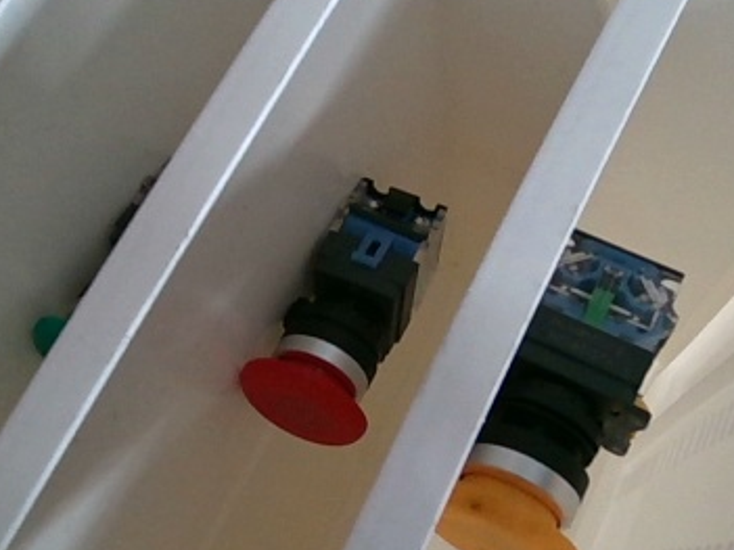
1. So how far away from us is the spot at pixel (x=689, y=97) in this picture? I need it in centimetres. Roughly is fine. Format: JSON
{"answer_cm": 25}
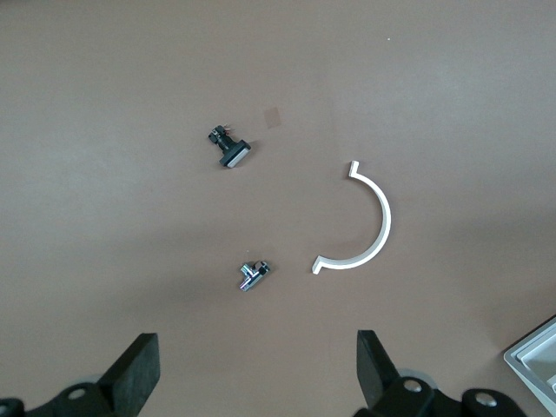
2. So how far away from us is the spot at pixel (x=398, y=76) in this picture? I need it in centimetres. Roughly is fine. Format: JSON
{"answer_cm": 52}
